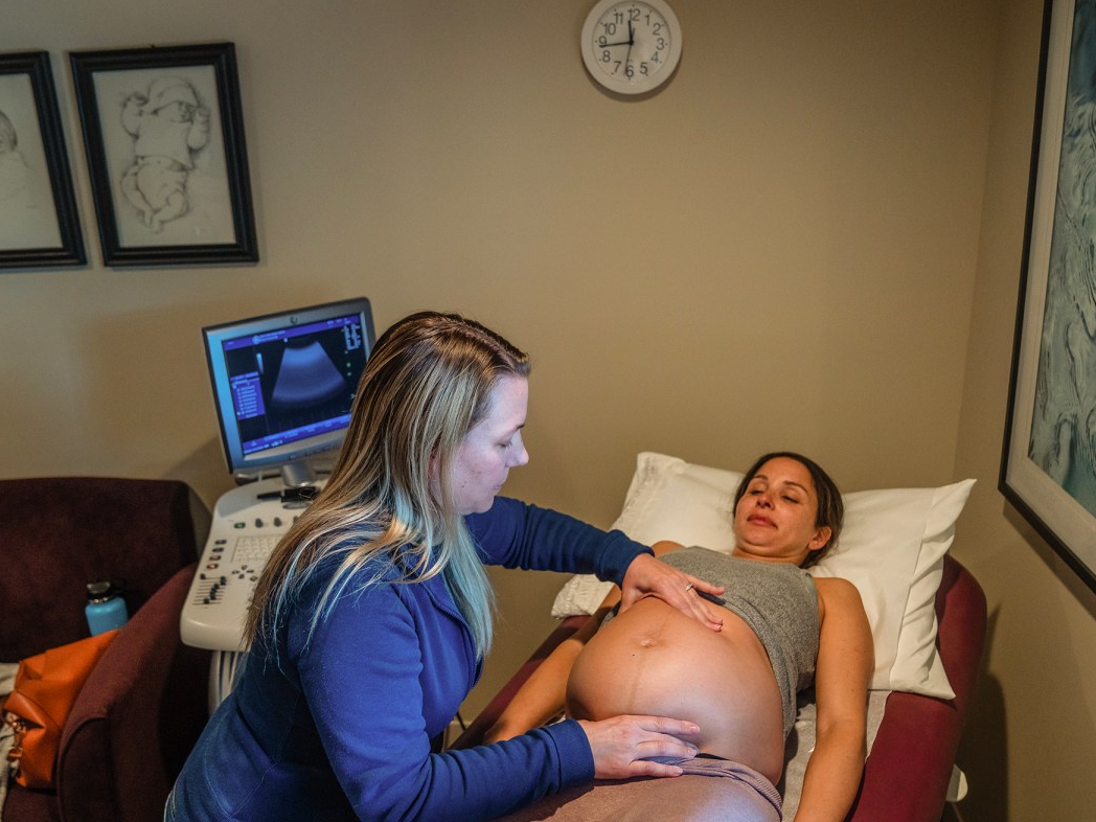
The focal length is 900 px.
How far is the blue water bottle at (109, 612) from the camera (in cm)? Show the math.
Opposite edges: (104, 580), (104, 633)
Actual size ≈ 12.8 cm
Apparent size = 633 - 580 = 53 px
Depth = focal length × actual size / apparent size = 900 × 12.8 / 53 = 217.4 cm
